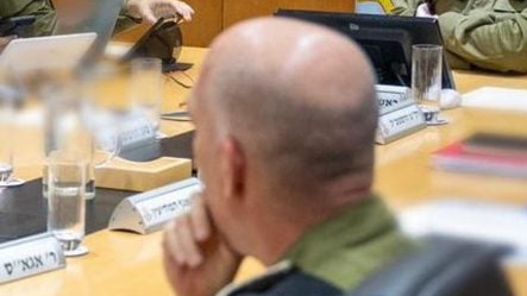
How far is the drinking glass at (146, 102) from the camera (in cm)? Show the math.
Endpoints: (150, 58), (155, 135)
Real size ≈ 12.4 cm
Size in the image = √((155 - 150)² + (135 - 58)²) = 77 px
Focal length ≈ 2490 px
Depth = focal length × real size / size in the image = 2490 × 12.4 / 77 = 401.0 cm
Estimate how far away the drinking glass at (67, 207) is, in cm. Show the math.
Endpoints: (67, 159), (67, 257)
Real size ≈ 14.1 cm
Size in the image = 257 - 159 = 98 px
Depth = focal length × real size / size in the image = 2490 × 14.1 / 98 = 358.3 cm
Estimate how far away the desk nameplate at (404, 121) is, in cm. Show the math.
Endpoints: (376, 135), (423, 115)
Real size ≈ 8.8 cm
Size in the image = √((423 - 376)² + (135 - 115)²) = 51 px
Depth = focal length × real size / size in the image = 2490 × 8.8 / 51 = 429.6 cm
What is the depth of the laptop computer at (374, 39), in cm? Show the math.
Endpoints: (274, 14), (438, 25)
Real size ≈ 29.5 cm
Size in the image = √((438 - 274)² + (25 - 14)²) = 164 px
Depth = focal length × real size / size in the image = 2490 × 29.5 / 164 = 447.9 cm
